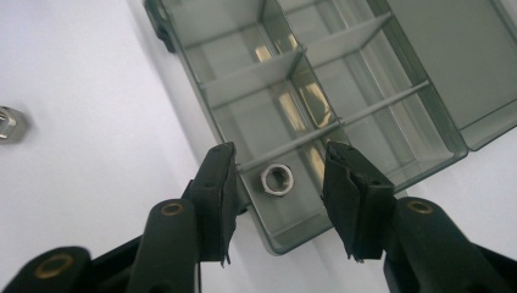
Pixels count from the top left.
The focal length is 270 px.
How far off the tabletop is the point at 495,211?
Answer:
0.0 inches.
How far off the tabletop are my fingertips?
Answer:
2.7 inches.
